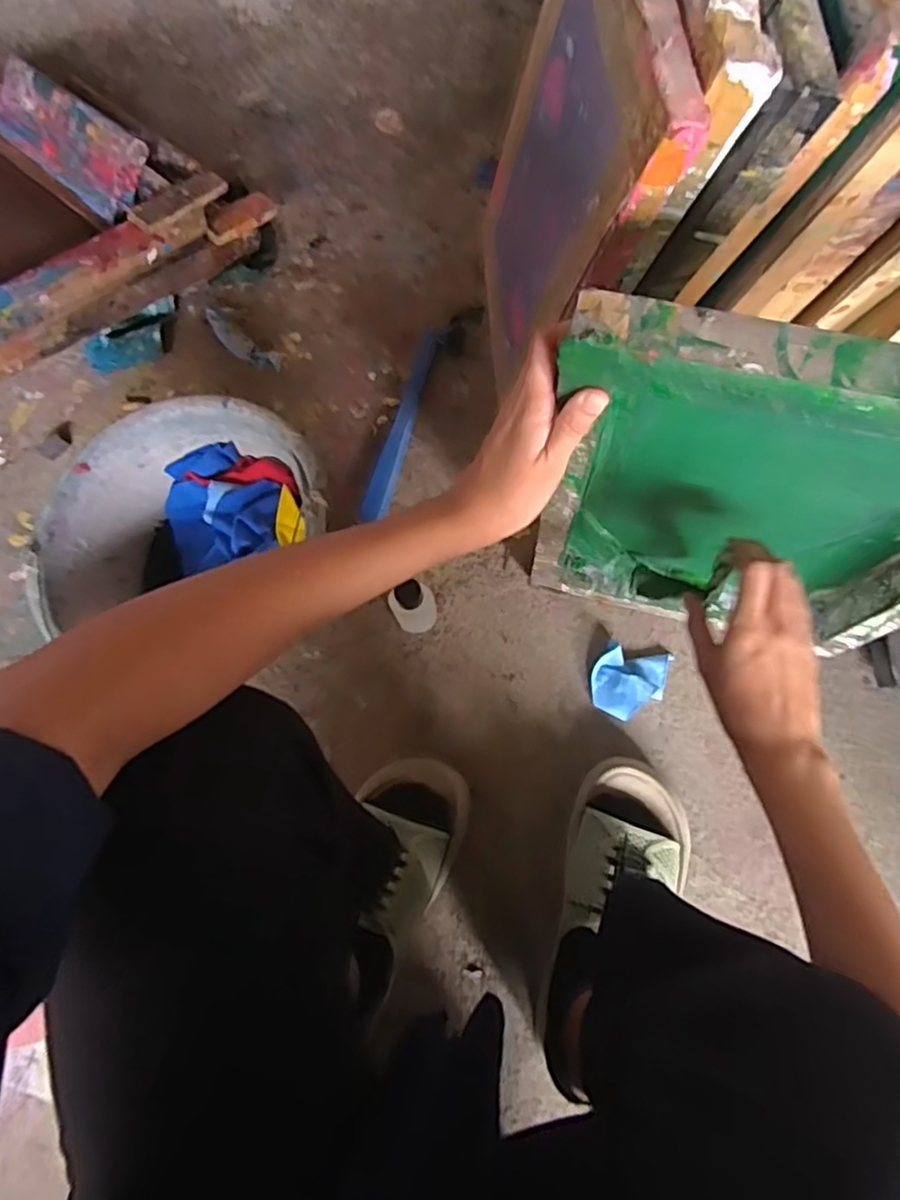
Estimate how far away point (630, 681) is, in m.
0.624
